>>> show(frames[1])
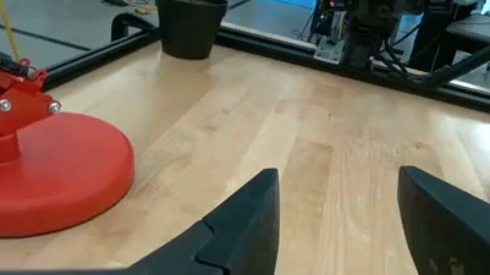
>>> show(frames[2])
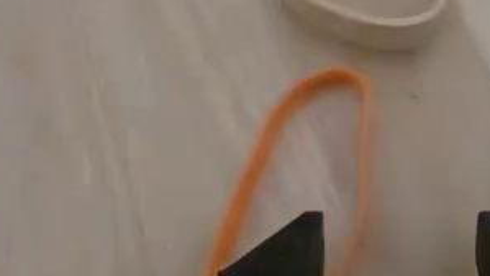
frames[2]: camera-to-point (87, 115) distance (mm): 143
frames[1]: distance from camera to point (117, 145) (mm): 377
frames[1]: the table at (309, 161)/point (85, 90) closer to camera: table at (309, 161)
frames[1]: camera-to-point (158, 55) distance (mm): 666
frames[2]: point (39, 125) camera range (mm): 144
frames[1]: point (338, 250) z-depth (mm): 333
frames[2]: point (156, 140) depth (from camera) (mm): 137
